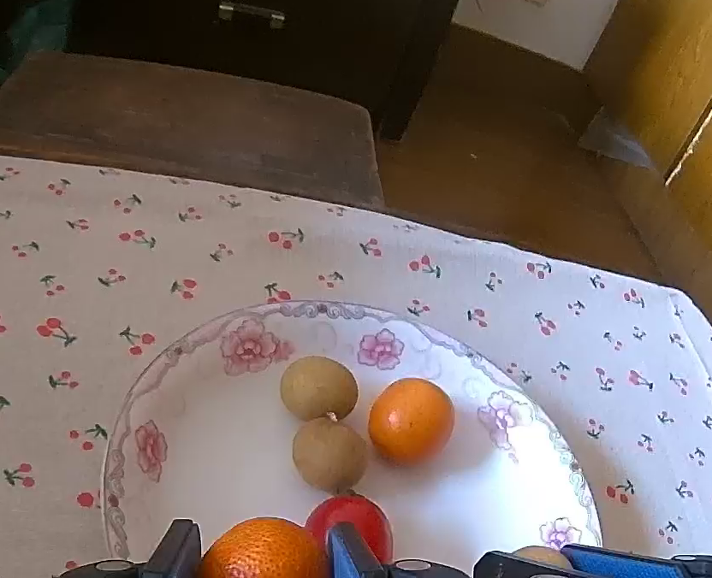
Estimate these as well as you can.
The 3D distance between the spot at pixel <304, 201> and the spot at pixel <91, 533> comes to 234 millimeters.
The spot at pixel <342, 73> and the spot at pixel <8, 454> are 824 millimeters apart.
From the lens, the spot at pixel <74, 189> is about 330 millimeters away.
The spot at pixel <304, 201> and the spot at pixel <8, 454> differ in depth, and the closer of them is the spot at pixel <8, 454>.
